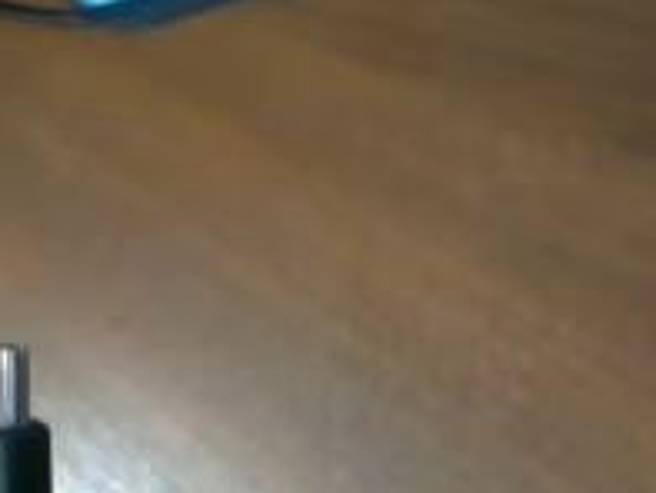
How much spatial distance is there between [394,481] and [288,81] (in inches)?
7.33

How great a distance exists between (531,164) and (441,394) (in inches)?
3.31

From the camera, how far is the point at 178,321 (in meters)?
0.458

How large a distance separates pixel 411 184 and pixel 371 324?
5.5 centimetres

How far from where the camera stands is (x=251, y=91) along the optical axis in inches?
19.29

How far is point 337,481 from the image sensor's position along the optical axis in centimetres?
38.7

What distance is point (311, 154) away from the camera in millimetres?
455

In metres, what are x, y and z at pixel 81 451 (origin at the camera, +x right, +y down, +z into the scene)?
(-0.106, 0.089, 0.459)

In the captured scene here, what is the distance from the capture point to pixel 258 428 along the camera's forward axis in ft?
1.356

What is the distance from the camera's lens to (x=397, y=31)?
456mm

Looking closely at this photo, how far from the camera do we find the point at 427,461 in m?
0.372

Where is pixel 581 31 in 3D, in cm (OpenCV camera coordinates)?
(8.3, -7.3, 40.9)

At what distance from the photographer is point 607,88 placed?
1.293ft

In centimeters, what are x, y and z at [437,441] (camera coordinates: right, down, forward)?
(3.3, 6.4, 37.3)

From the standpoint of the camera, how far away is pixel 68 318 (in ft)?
1.637

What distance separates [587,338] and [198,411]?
0.494ft
